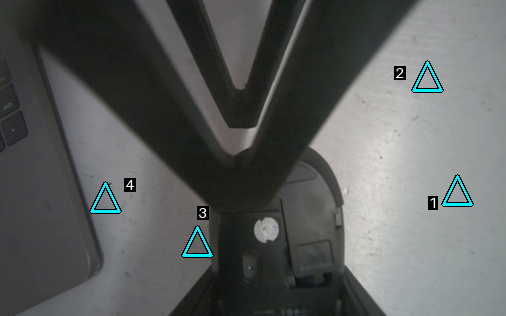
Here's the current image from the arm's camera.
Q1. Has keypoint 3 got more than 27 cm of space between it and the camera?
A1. No

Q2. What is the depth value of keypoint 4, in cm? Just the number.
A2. 11.4

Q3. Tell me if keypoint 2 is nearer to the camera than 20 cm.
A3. Yes

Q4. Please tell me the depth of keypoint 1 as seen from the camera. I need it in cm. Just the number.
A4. 9.3

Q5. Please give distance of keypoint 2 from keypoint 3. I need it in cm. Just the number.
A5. 15.6

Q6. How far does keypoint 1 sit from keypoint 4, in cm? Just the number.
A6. 20.5

